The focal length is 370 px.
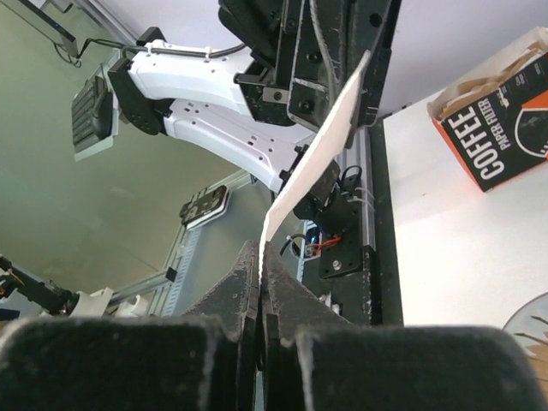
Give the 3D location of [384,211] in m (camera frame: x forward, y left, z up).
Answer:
(0.582, -0.172, -0.009)

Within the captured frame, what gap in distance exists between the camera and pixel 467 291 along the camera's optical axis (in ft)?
1.36

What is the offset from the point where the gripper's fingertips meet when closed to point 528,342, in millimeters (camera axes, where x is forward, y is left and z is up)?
(75, -159, -65)

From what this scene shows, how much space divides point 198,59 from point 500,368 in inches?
17.41

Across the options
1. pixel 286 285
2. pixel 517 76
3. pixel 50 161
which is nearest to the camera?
pixel 286 285

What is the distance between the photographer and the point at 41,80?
0.99 metres

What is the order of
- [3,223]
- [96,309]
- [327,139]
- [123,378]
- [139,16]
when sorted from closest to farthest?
1. [123,378]
2. [327,139]
3. [139,16]
4. [96,309]
5. [3,223]

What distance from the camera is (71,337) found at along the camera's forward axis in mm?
32

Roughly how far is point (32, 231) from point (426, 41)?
1468 millimetres

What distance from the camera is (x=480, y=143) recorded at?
435 mm

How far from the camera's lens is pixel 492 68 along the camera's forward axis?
1.368ft

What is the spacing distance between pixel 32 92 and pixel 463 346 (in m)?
1.25

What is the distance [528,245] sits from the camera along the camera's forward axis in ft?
1.33

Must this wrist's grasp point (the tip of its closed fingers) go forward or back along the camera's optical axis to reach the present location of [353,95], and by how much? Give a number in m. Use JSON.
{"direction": "forward", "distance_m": 0.033}

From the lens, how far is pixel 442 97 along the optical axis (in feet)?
1.46

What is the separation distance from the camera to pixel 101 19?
715 millimetres

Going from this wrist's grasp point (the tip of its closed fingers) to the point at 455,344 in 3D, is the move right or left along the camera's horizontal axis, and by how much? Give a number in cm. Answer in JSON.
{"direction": "right", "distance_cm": 2.2}

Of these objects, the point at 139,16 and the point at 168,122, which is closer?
the point at 168,122

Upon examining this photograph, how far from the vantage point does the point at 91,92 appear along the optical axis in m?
0.81

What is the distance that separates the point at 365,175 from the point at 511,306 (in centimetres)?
31.8

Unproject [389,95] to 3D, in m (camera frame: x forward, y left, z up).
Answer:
(0.767, -0.237, 0.228)

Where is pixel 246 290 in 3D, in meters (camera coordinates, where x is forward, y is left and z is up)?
(0.092, 0.007, -0.021)

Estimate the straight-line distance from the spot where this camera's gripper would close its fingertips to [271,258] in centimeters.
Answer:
2.9

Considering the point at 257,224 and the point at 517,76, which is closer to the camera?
the point at 517,76

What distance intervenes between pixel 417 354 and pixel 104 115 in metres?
0.82

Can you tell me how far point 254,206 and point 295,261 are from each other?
0.24 metres

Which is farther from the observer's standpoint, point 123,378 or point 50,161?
point 50,161
